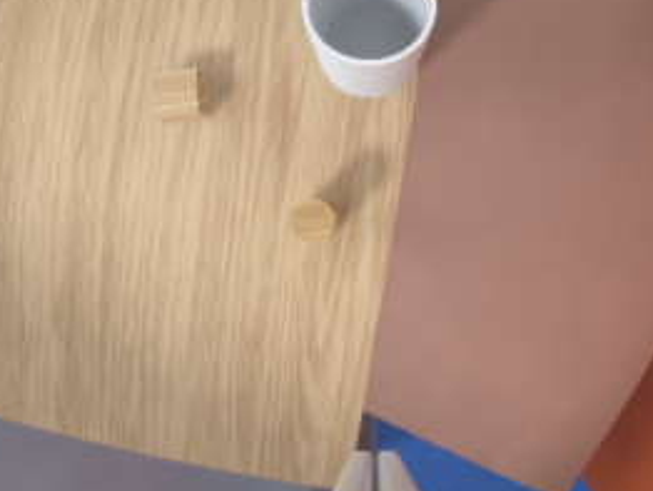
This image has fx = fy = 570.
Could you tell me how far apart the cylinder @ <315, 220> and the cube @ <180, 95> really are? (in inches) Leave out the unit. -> 5.3
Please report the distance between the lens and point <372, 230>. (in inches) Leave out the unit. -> 16.2
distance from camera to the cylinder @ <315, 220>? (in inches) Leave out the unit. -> 13.8
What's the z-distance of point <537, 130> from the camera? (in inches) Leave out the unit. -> 15.6
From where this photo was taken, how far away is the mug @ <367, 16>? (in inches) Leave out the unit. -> 15.5
